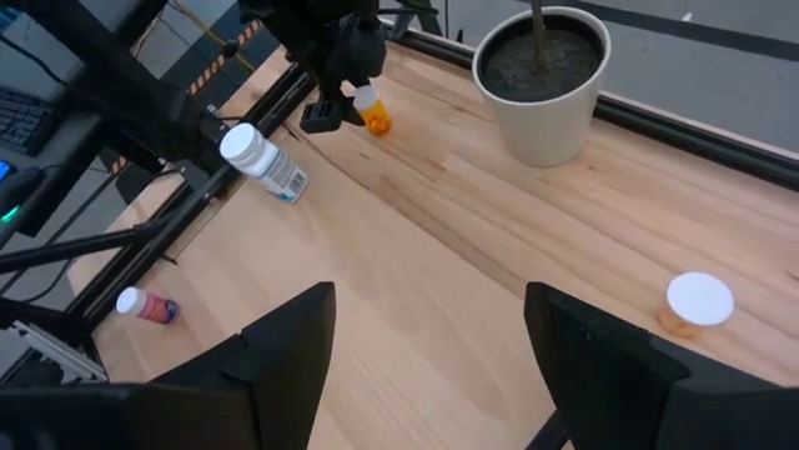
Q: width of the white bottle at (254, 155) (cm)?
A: Around 3.7 centimetres, I'd say.
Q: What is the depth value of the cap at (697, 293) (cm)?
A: About 33.3 centimetres.
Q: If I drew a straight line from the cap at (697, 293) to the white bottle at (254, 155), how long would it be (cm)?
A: Close to 40.1 centimetres.
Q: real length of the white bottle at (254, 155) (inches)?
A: Looks like 3.5 inches.
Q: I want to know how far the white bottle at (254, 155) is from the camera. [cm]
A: 37.4 centimetres.
